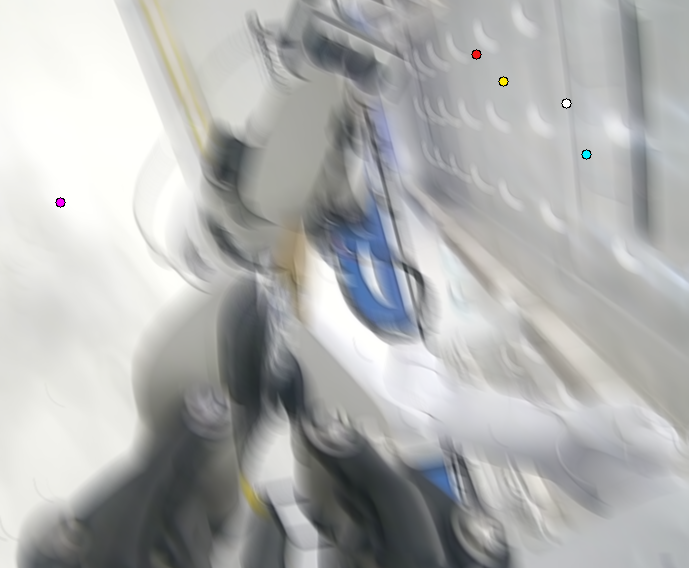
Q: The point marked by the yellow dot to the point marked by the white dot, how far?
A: ~4.7 feet.
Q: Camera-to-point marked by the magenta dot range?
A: ~1.2 feet.
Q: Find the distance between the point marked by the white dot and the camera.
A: ~25.4 feet.
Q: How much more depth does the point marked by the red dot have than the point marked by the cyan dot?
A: ~4.6 feet.
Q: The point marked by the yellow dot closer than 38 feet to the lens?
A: Yes.
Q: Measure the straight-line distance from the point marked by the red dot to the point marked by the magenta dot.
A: ~33.5 feet.
